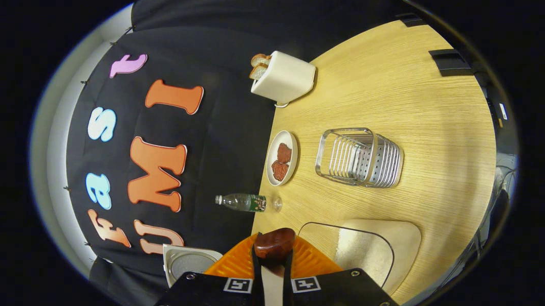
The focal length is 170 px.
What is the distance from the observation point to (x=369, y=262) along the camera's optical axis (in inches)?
6.20

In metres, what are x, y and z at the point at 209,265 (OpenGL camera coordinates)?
(-0.210, -0.419, -0.384)

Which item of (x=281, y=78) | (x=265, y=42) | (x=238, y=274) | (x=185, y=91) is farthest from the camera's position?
(x=265, y=42)

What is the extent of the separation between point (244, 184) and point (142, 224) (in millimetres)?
662

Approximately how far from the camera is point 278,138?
0.608 meters

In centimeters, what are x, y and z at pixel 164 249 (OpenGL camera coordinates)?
(-33.1, -32.7, -33.0)

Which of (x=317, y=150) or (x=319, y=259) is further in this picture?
(x=317, y=150)

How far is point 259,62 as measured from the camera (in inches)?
17.28

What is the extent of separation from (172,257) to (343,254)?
48.7cm

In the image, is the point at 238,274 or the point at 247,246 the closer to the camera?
the point at 238,274

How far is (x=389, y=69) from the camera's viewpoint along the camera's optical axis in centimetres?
20.8

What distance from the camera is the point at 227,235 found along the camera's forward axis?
78.5cm

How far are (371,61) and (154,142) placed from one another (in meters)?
0.874

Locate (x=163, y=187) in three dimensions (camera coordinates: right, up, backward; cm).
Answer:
(-53.1, -18.2, -64.9)

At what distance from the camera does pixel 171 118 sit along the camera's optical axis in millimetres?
654

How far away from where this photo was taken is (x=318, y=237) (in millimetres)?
314

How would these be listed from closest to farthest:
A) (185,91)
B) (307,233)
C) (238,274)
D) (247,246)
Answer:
1. (238,274)
2. (247,246)
3. (307,233)
4. (185,91)

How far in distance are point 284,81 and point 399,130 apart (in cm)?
34.0

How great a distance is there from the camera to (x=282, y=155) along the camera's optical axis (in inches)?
22.15

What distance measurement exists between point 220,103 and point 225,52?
35.3 cm

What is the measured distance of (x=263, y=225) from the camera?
636 millimetres

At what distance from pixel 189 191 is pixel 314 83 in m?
0.752

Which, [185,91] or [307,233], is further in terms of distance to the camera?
[185,91]
